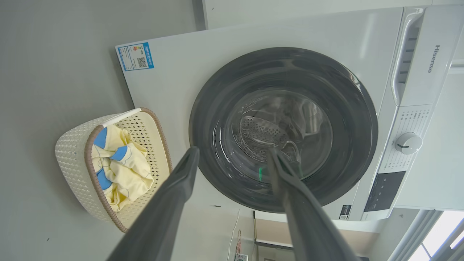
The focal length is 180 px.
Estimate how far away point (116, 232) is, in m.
0.562
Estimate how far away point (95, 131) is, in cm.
33.6
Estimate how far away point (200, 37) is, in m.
0.445
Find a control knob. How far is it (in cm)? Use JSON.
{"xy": [407, 143], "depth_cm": 44.0}
